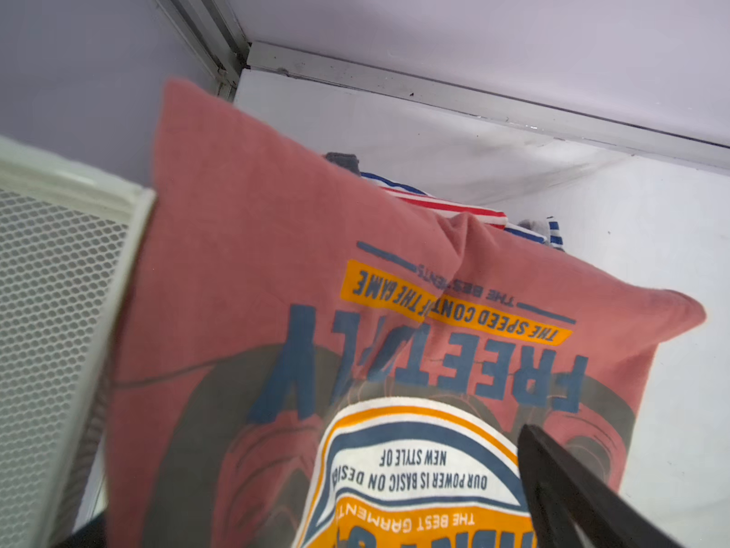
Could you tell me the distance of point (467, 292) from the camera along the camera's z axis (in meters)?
0.12

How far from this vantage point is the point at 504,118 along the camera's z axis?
0.24 metres

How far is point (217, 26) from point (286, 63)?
0.174ft

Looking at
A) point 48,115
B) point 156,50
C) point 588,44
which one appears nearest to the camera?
point 48,115

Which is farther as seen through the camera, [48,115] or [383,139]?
[383,139]

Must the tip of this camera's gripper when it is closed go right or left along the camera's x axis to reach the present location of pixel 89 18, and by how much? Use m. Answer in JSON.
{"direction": "left", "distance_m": 0.148}

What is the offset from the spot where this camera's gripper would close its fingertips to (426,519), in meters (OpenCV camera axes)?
(0.026, 0.051, 0.042)

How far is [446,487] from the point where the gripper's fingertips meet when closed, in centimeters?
7.0

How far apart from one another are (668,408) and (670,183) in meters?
0.15

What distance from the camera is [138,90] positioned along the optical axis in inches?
7.91

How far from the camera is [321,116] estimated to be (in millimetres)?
246

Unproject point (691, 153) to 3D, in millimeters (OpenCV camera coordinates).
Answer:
(245, -84, 223)

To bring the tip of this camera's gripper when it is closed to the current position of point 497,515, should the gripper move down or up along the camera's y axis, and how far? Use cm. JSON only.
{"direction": "down", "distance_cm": 5.5}

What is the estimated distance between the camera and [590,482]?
70mm

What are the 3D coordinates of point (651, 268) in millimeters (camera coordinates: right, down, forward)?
(207, -4, 217)

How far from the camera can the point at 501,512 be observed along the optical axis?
0.14 metres

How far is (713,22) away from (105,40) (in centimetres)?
32.9

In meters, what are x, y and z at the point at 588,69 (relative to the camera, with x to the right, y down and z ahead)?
(0.150, -0.128, 0.200)

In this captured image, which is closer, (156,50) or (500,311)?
(500,311)

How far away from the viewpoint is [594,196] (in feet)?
0.74

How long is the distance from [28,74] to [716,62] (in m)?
0.36

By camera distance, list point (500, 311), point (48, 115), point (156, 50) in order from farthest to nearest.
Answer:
point (156, 50)
point (48, 115)
point (500, 311)

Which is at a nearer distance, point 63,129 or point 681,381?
point 63,129

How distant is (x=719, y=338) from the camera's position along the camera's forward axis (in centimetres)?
21.0

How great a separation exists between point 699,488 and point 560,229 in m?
0.19

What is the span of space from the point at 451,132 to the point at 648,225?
15.7 centimetres

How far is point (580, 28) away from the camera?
17.6 cm
